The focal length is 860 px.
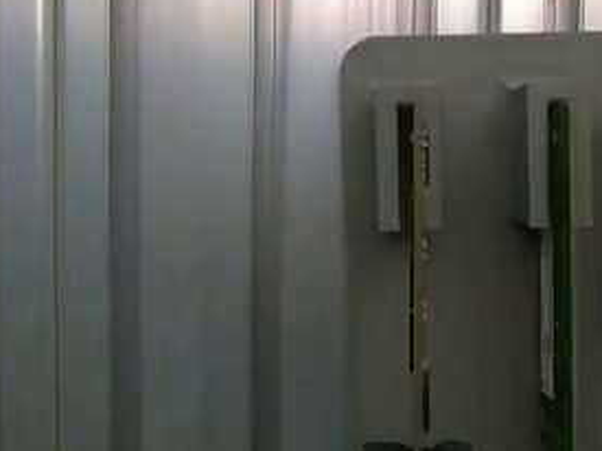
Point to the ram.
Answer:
[423, 230]

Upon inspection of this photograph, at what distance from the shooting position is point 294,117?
0.232 m

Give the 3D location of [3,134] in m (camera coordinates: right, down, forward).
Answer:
(-0.081, -0.025, 0.241)

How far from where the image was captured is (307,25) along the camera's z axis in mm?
230

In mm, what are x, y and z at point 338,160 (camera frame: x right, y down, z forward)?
(10, -17, 231)

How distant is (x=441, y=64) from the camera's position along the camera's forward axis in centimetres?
22.1

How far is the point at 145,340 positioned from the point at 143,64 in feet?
0.247

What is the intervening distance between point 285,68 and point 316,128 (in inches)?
0.71

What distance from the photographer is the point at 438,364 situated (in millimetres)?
226

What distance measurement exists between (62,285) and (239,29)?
0.085m

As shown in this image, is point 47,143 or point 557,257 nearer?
point 557,257

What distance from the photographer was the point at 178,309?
9.43 inches

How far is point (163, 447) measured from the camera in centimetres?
24.3

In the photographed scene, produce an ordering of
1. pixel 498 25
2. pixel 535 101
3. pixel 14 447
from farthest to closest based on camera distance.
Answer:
pixel 14 447 → pixel 498 25 → pixel 535 101

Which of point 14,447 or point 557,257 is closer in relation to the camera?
point 557,257

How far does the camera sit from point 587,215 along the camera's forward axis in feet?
0.654

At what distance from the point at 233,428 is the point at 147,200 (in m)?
0.067

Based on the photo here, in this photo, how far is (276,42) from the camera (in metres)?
0.234
